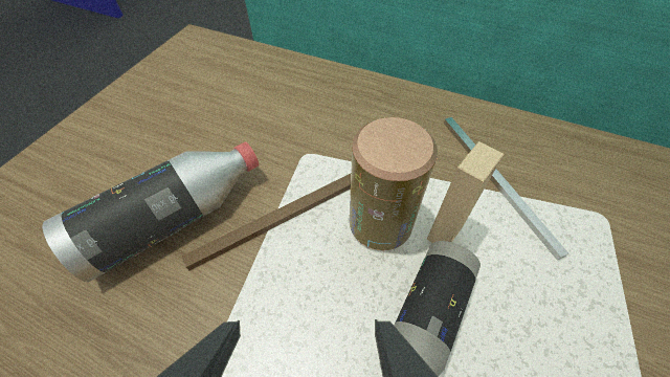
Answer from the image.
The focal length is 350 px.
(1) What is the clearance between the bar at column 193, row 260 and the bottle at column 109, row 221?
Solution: About 24 mm.
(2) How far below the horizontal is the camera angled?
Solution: About 54 deg.
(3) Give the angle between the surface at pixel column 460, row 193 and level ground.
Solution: About 90 deg.
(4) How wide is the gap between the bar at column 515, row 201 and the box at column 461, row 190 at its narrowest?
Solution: About 66 mm.
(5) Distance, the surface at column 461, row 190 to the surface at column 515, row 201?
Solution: About 135 mm.
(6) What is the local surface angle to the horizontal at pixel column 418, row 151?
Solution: About 0 deg.
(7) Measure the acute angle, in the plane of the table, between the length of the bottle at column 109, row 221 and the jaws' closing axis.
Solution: About 38 deg.
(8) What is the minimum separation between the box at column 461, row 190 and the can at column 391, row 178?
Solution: About 16 mm.
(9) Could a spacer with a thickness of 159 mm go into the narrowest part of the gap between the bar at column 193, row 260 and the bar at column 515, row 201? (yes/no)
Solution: No.
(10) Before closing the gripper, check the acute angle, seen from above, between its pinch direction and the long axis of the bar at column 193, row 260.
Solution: About 31 deg.
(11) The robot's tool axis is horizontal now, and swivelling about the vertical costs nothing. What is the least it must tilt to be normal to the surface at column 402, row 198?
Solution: About 0 deg.
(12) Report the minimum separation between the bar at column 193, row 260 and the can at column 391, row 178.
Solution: About 22 mm.
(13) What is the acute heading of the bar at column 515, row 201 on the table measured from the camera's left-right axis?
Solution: About 69 deg.
